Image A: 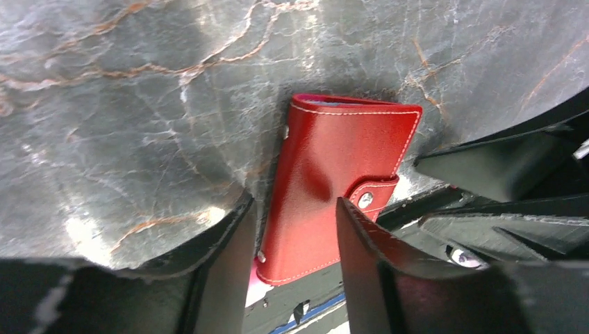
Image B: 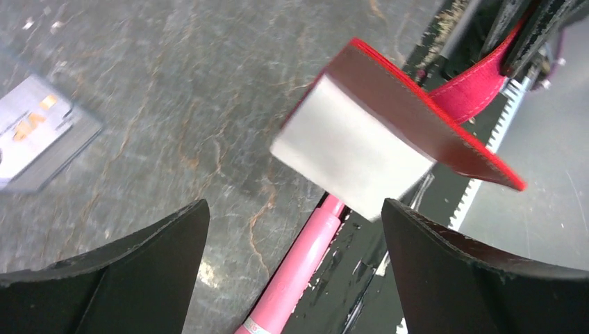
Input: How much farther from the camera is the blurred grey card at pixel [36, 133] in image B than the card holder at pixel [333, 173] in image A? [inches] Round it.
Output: 4
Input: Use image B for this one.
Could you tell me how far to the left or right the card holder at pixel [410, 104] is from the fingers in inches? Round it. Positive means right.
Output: 2
